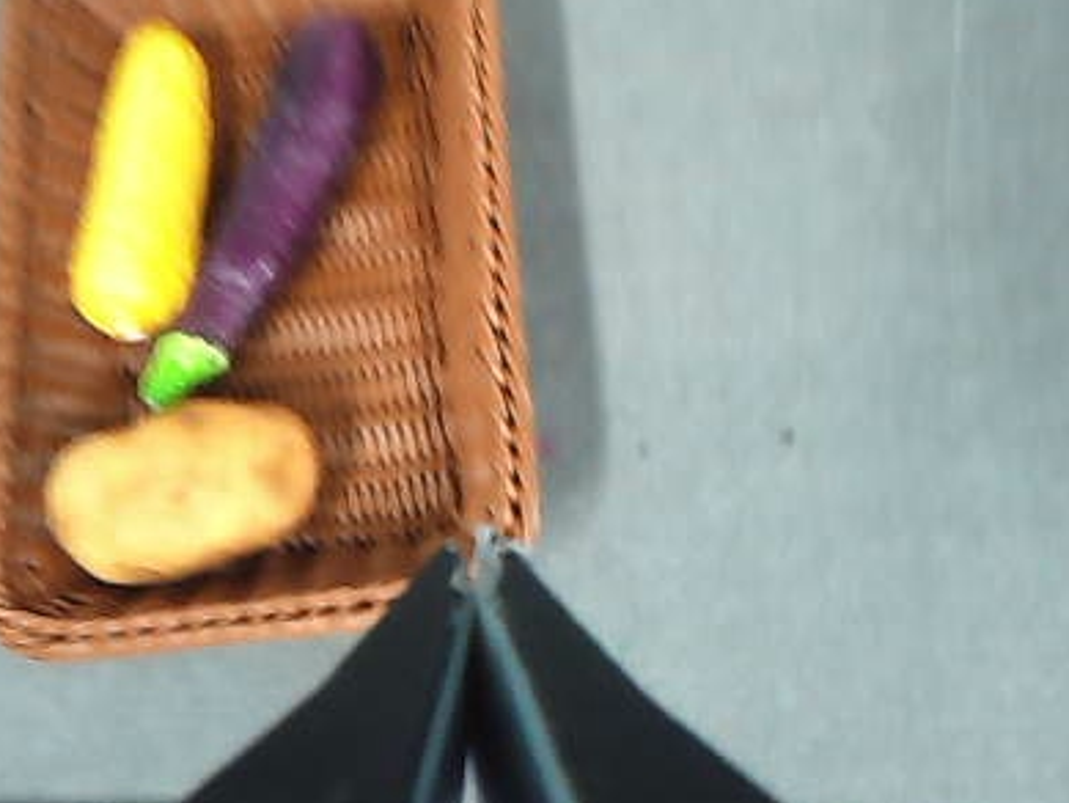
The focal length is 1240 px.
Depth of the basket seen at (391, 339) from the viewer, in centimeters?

From where the picture was taken, the basket seen at (391, 339) is about 48.7 centimeters away.

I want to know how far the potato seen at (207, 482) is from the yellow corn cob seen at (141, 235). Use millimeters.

Going straight from the potato seen at (207, 482) to the yellow corn cob seen at (141, 235) covers 104 millimeters.

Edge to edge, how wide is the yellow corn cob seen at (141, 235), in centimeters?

The width across the yellow corn cob seen at (141, 235) works out to 4.4 centimeters.

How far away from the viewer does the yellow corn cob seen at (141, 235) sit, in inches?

The yellow corn cob seen at (141, 235) sits 18.3 inches from the camera.

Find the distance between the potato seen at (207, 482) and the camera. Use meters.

From where the picture was taken, the potato seen at (207, 482) is about 0.422 meters away.

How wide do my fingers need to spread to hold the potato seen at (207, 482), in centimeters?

The real width of the potato seen at (207, 482) is roughly 5.4 centimeters.

